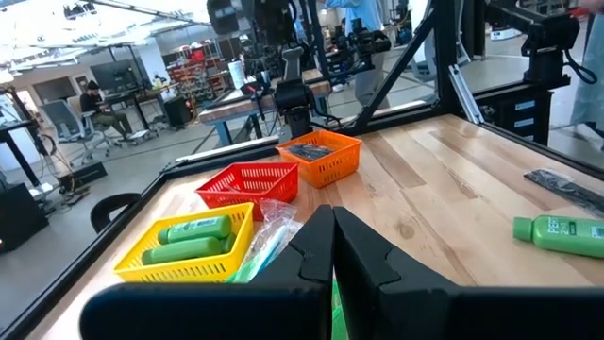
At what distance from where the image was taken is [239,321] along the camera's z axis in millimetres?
35

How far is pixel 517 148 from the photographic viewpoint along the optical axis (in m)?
0.497

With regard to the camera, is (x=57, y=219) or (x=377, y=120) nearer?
(x=377, y=120)

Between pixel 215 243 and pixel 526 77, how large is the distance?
2.675 feet

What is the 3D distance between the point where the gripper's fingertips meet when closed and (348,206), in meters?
0.356

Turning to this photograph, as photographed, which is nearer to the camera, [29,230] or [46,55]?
[29,230]

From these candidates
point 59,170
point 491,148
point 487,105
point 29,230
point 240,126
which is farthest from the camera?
point 59,170

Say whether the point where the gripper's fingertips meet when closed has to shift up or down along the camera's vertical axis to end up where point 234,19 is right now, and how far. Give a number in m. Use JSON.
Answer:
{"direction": "up", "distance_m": 0.281}

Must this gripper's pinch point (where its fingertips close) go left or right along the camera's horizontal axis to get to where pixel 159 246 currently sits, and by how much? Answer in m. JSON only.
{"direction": "left", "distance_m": 0.190}

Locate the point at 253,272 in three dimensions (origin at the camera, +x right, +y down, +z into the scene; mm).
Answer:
(-44, 86, 263)

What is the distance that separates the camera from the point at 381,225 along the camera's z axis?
0.399m

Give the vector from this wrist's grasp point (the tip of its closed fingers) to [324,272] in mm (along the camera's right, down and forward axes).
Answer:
(-6, 1, -47)

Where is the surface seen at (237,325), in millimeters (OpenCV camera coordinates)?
(-8, 18, 35)

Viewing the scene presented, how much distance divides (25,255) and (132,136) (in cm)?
231.4

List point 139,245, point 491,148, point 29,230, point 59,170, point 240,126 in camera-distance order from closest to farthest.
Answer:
1. point 139,245
2. point 491,148
3. point 240,126
4. point 29,230
5. point 59,170

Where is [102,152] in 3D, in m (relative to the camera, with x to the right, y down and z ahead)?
(-2.910, -0.292, 4.376)

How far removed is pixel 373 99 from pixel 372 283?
705 mm

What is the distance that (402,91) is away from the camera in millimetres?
3539

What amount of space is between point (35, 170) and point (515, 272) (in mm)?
4631

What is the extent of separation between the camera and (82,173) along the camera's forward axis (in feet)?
11.493

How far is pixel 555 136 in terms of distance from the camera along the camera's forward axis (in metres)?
2.220

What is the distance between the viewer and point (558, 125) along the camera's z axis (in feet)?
7.681

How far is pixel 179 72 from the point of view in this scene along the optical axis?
4.253m

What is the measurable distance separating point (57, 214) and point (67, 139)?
53.40 inches

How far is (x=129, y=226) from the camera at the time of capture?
0.573 m

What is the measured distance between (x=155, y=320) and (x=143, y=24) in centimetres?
494.6

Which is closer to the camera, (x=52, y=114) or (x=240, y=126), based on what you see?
(x=240, y=126)
